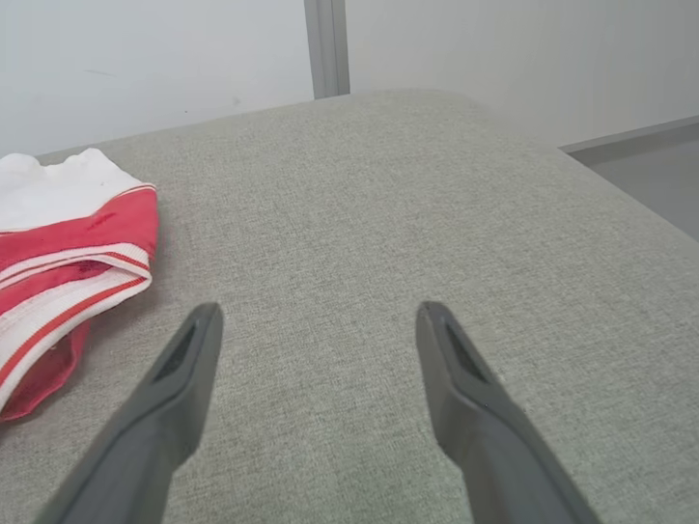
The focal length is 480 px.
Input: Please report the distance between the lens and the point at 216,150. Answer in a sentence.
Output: The camera is separated from the point at 216,150 by 36.2 centimetres.
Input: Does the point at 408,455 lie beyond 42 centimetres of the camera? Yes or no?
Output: No
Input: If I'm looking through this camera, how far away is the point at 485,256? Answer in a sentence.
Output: The point at 485,256 has a depth from the camera of 26.2 centimetres.
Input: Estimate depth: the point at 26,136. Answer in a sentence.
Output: The distance between the lens and the point at 26,136 is 50.8 centimetres.
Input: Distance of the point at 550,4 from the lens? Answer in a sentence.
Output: Looking through the camera, the point at 550,4 is about 73.1 centimetres away.
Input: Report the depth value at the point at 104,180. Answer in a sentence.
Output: In this image, the depth of the point at 104,180 is roughly 31.0 centimetres.
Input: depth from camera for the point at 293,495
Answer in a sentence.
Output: The estimated depth of the point at 293,495 from the camera is 17.4 centimetres.
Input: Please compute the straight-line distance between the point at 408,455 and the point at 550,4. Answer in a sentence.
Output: A string stretched from the point at 408,455 to the point at 550,4 would measure 77.9 centimetres.
